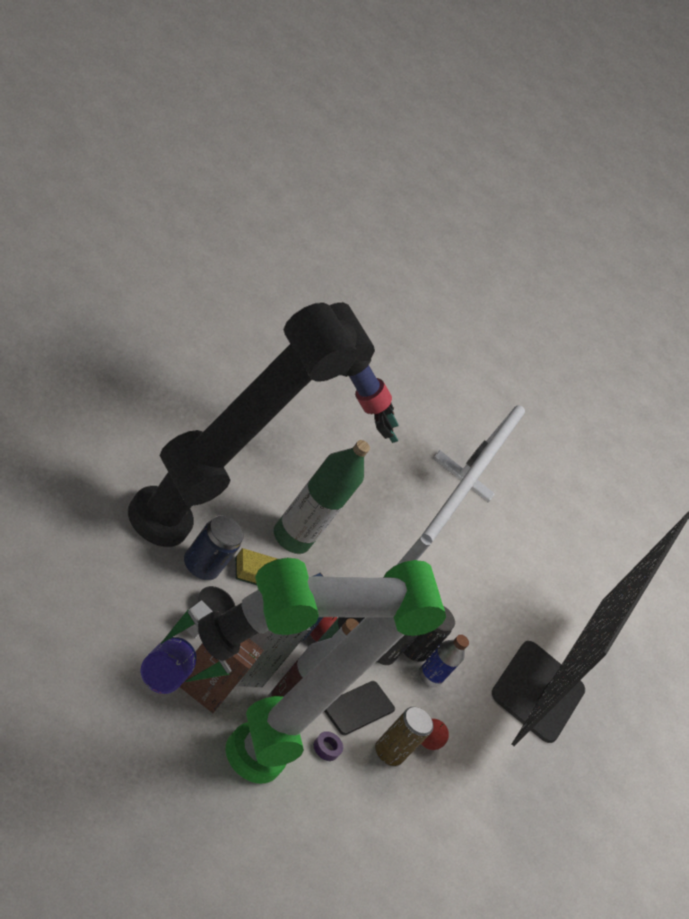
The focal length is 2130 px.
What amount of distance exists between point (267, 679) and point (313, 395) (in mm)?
860

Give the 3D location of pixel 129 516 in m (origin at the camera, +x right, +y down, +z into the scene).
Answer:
(-0.427, 0.113, 4.241)

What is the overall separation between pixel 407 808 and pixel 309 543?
60.3cm

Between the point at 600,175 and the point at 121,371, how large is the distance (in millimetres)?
1966

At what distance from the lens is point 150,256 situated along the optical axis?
188.45 inches

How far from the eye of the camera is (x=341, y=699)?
4.210 m

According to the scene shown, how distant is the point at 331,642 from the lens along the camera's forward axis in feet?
12.984

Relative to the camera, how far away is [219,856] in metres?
3.835

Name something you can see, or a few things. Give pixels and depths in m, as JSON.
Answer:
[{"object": "bowl", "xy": [216, 599], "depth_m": 4.220}, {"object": "phone", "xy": [359, 708], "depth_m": 4.219}]

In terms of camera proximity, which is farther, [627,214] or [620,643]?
[627,214]

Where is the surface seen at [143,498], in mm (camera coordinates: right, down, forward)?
(-400, 78, 4253)

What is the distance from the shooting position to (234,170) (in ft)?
16.866

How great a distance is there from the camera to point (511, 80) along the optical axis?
604.0 cm

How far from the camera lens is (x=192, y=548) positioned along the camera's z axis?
4.216m

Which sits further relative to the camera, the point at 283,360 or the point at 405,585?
the point at 283,360

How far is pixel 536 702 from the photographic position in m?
4.476

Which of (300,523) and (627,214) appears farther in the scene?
(627,214)

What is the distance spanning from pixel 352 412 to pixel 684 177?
1834mm
